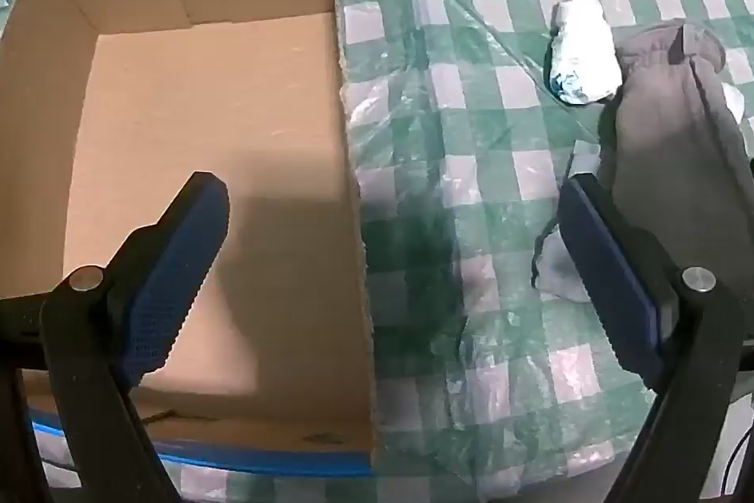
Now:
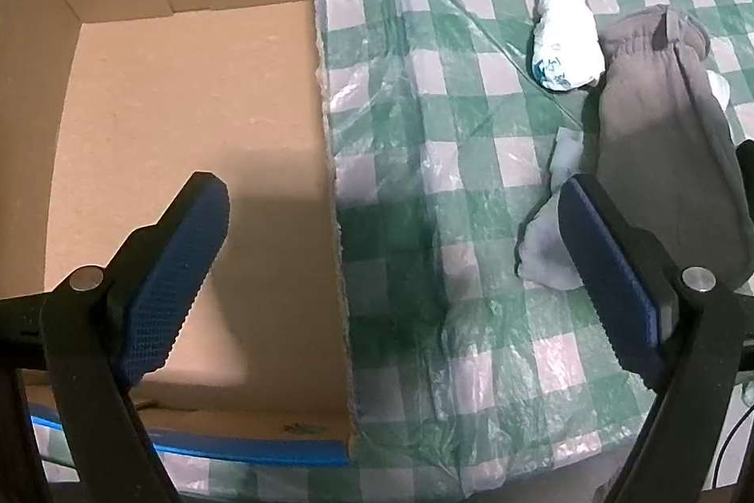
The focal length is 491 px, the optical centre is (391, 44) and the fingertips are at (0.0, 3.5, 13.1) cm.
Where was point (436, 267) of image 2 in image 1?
[454, 280]
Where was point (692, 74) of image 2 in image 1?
[708, 88]
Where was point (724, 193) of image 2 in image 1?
[739, 204]
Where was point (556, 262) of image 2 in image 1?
[571, 273]
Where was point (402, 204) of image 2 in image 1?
[422, 217]
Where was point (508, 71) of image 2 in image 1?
[527, 84]
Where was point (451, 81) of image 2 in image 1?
[470, 94]
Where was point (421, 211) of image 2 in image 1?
[441, 224]
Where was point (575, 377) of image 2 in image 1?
[590, 387]
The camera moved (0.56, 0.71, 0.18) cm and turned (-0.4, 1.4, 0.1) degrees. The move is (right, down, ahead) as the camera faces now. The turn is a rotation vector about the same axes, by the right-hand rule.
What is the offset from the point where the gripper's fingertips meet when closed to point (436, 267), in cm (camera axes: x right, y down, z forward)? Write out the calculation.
Same point in image 1: (454, 280)
Lens distortion: too large to triangulate
Depth by eye ≈ 26.8 cm
Right of the camera ≈ 2.6 cm
Down from the camera ≈ 13.2 cm
From the fingertips = (right, down, depth) − fingertips = (2.6, 13.2, 26.8) − (0.0, 3.5, 13.1) = (2.6, 9.7, 13.7) cm
Between the fingers? no
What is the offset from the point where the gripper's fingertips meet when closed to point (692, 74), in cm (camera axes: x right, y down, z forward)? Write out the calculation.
Same point in image 1: (708, 88)
Lens distortion: too large to triangulate
Depth by eye ≈ 29.3 cm
Right of the camera ≈ 20.8 cm
Down from the camera ≈ 2.1 cm
From the fingertips = (right, down, depth) − fingertips = (20.8, 2.1, 29.3) − (0.0, 3.5, 13.1) = (20.8, -1.4, 16.2) cm
Between the fingers? no
